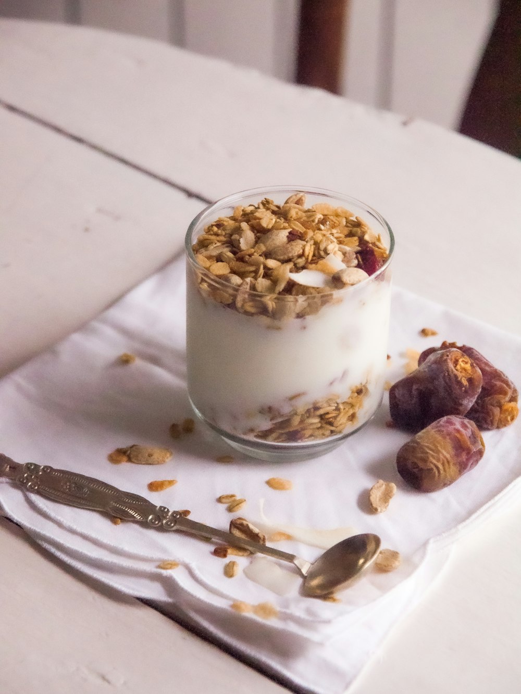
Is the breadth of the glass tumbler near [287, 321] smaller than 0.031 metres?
No
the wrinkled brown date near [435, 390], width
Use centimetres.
2.1 centimetres
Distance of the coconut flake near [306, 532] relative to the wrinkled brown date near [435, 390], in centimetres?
7.8 centimetres
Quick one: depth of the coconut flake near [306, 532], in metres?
0.443 metres
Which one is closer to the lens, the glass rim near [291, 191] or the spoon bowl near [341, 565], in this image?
The spoon bowl
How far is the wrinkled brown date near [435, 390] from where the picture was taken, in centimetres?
47.5 centimetres
